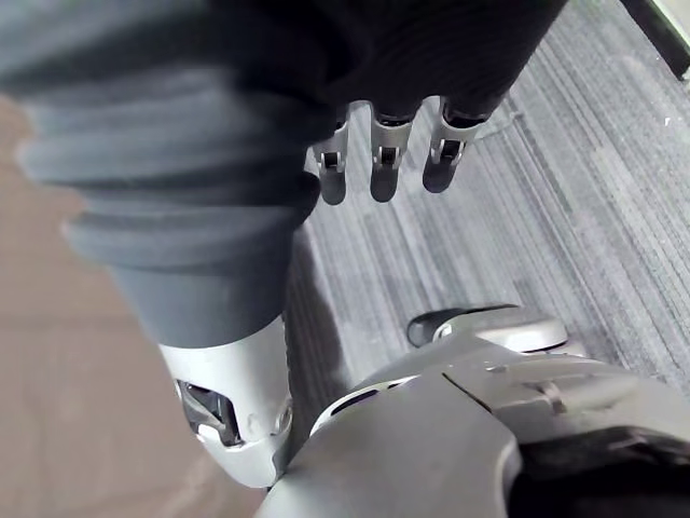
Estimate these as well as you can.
Pixel (x=686, y=295) or pixel (x=644, y=500): which one is nearer the camera?
pixel (x=644, y=500)

Pixel (x=585, y=234) or pixel (x=240, y=404): which one is nearer the camera?
pixel (x=240, y=404)

Pixel (x=438, y=414) or pixel (x=582, y=41): which one is nearer the camera?
pixel (x=438, y=414)

